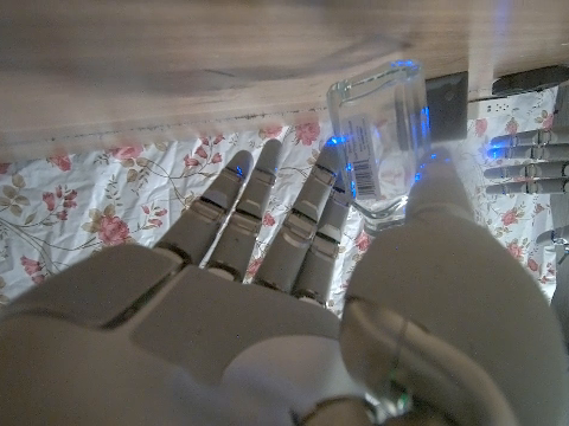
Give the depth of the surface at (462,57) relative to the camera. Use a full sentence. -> The surface at (462,57) appears at a camera distance of 17.1 centimeters.
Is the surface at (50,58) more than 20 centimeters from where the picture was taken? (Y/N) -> N
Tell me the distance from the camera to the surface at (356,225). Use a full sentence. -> In this image, the depth of the surface at (356,225) is roughly 68.6 centimeters.
